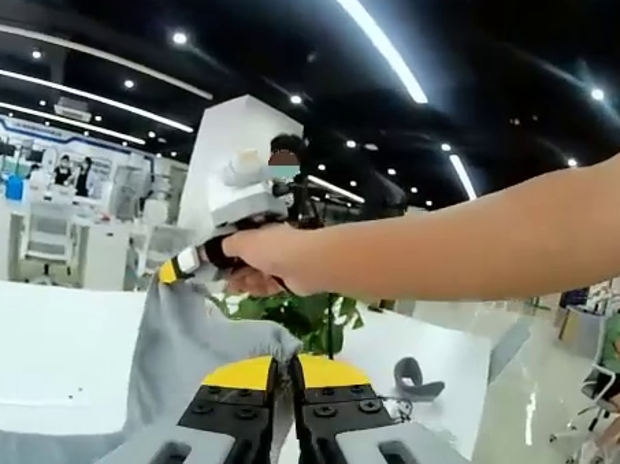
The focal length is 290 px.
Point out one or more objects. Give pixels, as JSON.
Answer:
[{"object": "towel", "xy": [190, 344]}]

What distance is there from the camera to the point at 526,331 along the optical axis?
0.856 meters

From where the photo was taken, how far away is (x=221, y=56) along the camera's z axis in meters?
2.843

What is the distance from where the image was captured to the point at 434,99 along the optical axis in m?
2.978

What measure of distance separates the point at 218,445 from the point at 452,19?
9.101 feet

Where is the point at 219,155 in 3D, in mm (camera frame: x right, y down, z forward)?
(-1137, -966, 3465)

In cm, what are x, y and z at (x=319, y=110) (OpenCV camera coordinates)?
(14.3, -168.9, 380.0)

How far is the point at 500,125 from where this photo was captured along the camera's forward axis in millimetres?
3064

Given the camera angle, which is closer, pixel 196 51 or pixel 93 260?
pixel 93 260

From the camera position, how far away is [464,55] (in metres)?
2.121

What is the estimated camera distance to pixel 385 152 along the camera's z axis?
4661 millimetres

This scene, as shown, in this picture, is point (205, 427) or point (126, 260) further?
point (126, 260)

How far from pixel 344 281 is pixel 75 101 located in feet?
21.962

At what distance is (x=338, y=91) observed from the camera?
10.828 feet

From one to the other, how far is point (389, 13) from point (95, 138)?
5.858m

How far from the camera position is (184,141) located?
5.517 meters

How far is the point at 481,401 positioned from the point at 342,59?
3148 mm

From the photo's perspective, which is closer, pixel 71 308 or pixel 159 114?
pixel 71 308
